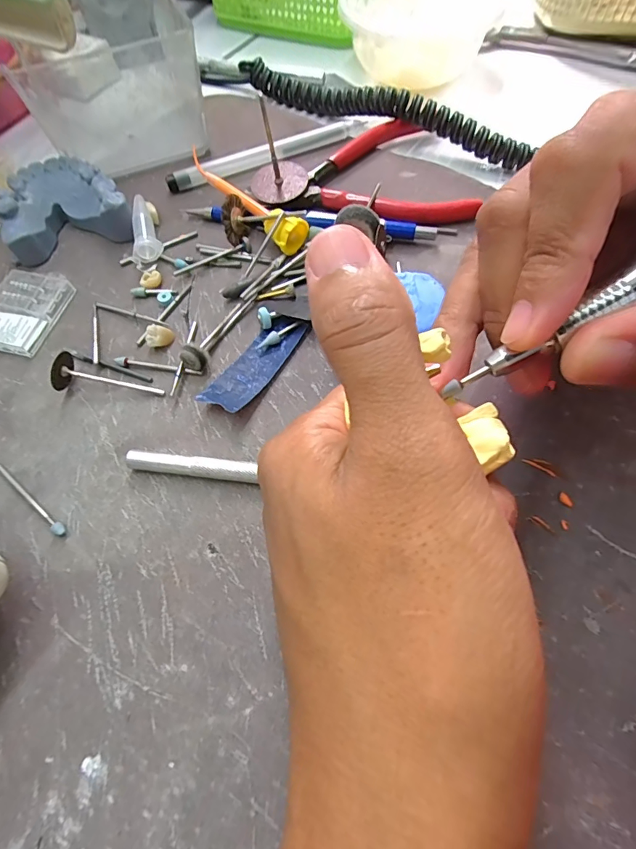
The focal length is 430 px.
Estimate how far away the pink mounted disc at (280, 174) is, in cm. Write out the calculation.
Edge pixels: (258, 98), (308, 184)
Physical size ≈ 5.3 cm
Apparent size = √((308 - 258)² + (184 - 98)²) = 99 px
Distance = focal length · physical size / apparent size = 430 · 5.3 / 99 = 23.0 cm
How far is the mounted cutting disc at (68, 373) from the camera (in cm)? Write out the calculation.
Edge pixels: (50, 384), (162, 390)
Physical size ≈ 4.9 cm
Apparent size = √((162 - 50)² + (390 - 384)²) = 112 px
Distance = focal length · physical size / apparent size = 430 · 4.9 / 112 = 18.8 cm
